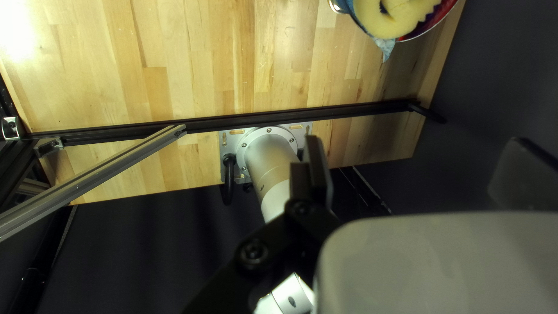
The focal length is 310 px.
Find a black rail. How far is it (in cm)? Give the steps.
Pixel: (244, 119)
Endpoints: (26, 134), (432, 110)
Span in the image = √((432 - 26)² + (134 - 110)²) = 407 px
Actual span ≈ 73.2 cm
Depth = focal length × actual span / span in the image = 310 × 73.2 / 407 = 55.8 cm
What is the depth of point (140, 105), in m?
0.51
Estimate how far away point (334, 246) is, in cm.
7.3
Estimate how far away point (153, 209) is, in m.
0.86
